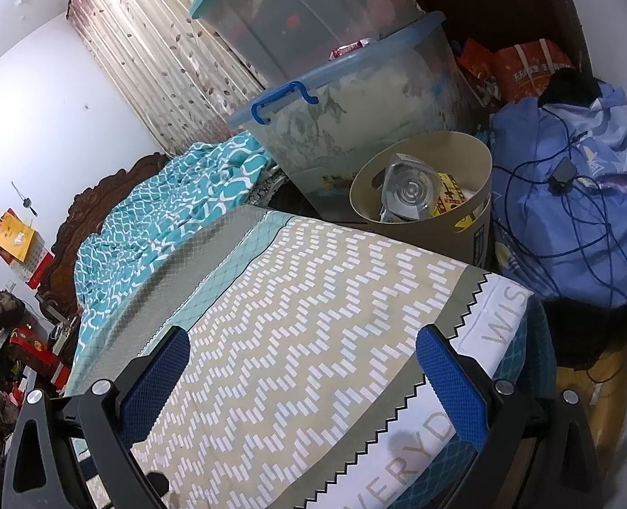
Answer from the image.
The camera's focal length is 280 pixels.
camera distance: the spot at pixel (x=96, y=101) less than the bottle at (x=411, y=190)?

no

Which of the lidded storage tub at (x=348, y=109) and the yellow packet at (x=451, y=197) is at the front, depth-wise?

the yellow packet

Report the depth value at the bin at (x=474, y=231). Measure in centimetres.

31.5 cm

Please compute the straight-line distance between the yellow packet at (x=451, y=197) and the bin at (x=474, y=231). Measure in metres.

0.068 m

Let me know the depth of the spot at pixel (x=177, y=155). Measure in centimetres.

221.9 cm

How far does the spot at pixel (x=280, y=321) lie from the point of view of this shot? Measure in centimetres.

27.4 cm

